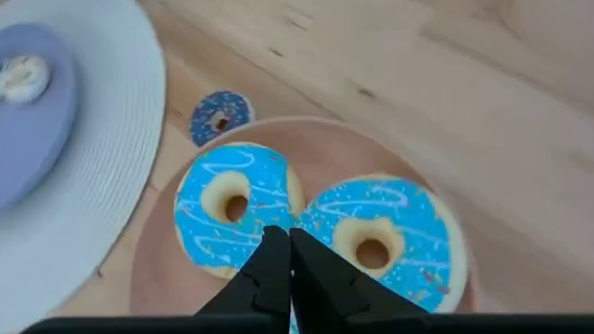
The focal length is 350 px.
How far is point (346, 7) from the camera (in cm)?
25.4
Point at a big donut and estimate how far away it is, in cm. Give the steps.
Location: (242, 171)
Endpoints: (182, 243), (284, 159)
Size in pixels = √((284 - 182)² + (243 - 159)²) = 132 px
Real size ≈ 7.8 cm
Depth = focal length × real size / size in pixels = 350 × 7.8 / 132 = 20.7 cm
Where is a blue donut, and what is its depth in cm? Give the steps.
Location: (223, 107)
Endpoints: (190, 127), (245, 100)
Size in pixels = √((245 - 190)² + (127 - 100)²) = 61 px
Real size ≈ 4.5 cm
Depth = focal length × real size / size in pixels = 350 × 4.5 / 61 = 25.8 cm
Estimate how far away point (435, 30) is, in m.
0.23
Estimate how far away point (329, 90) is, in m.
0.24
